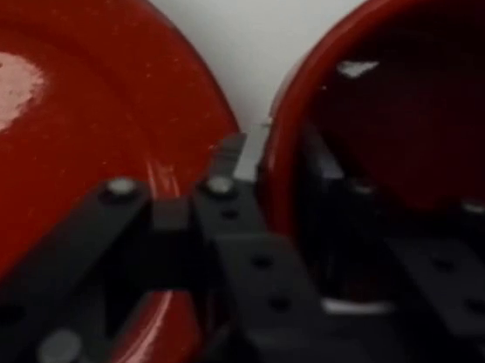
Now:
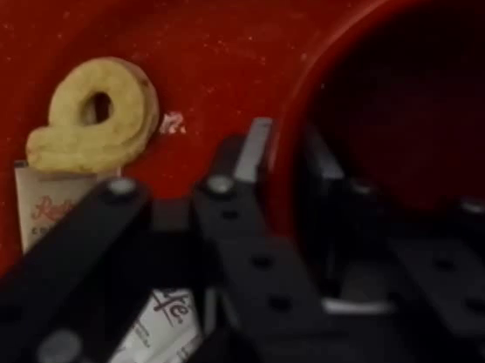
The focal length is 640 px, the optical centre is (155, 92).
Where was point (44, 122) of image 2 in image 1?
out of view
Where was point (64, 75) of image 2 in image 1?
out of view
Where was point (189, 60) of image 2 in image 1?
out of view
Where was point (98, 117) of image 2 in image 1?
out of view
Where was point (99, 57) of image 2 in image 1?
out of view
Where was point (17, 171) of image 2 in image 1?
out of view
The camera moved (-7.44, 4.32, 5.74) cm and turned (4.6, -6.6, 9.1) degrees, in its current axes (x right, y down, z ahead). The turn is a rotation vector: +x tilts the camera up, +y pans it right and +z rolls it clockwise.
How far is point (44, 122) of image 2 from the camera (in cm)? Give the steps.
Match in image 1: out of view, so can't triangulate
Depth by eye ≈ 26.1 cm
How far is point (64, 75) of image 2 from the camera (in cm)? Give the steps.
Match in image 1: out of view, so can't triangulate
Depth by eye ≈ 25.6 cm
